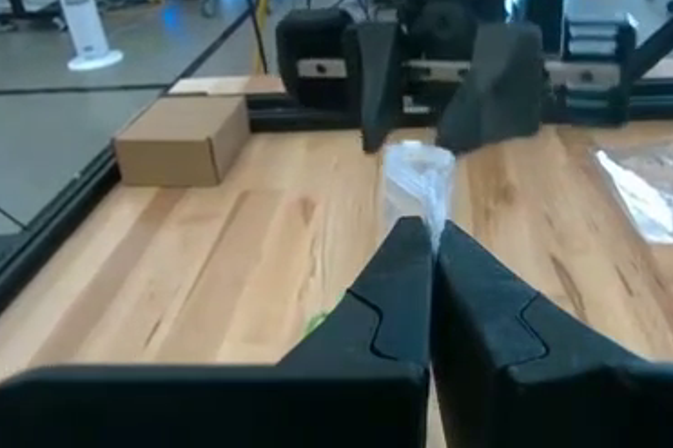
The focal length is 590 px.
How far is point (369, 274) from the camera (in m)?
0.080
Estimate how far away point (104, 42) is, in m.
3.227
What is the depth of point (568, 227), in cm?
48.2
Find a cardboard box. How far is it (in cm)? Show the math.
Pixel: (180, 142)
Opposite edges: (115, 141), (245, 141)
Span in the image = 245 - 115 = 130 px
Actual span ~ 13.0 cm
Depth = focal length * actual span / span in the image = 590 * 13.0 / 130 = 59.0 cm
